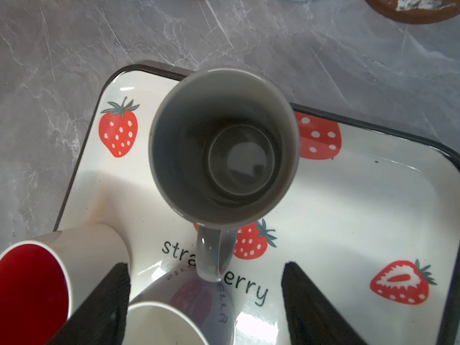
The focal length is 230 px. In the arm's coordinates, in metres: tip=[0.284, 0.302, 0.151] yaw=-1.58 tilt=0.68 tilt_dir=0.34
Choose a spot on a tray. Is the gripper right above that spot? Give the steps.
Tray: at (369, 199)
Where the gripper would land: (224, 250)
Gap right in the image ≈ 0.108 m
Gap up in the image ≈ 0.021 m
Image right, in the arm's axes = (cos(yaw), sin(yaw)) = (cos(-1.58), sin(-1.58)) = (-0.009, -1.000)
Image up, in the arm's axes = (-sin(yaw), cos(yaw)) = (1.000, -0.009)
Move = gap right · image right + gap up · image up = 0.108 · (-0.009, -1.000) + 0.021 · (1.000, -0.009) = (0.020, -0.108) m
Goal = tip + move = (0.284, 0.302) + (0.020, -0.108) = (0.304, 0.194) m
Length of the move = √(0.020² + (-0.108)²) = 0.110 m
Lined up (within 0.02 m)? 0.110 ≥ 0.02, so no
